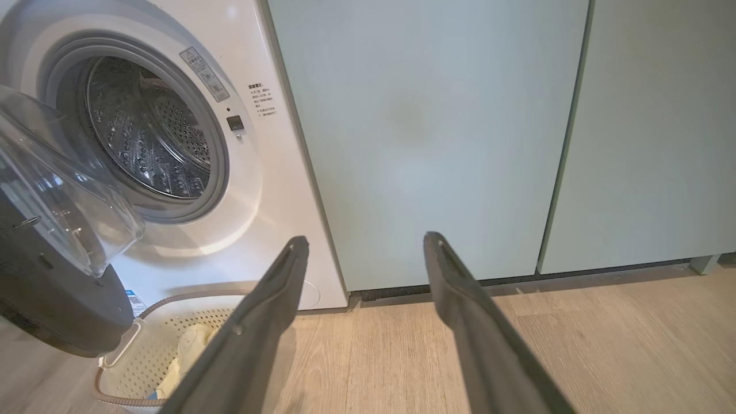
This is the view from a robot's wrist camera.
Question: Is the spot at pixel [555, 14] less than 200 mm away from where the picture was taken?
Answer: No

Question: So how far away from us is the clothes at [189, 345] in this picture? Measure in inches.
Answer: 22.5

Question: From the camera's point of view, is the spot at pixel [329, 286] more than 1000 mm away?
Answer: No

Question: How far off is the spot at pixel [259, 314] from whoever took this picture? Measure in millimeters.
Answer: 73

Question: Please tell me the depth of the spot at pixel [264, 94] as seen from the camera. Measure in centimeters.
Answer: 41.4

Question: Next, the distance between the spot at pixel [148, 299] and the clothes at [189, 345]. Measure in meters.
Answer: 0.225

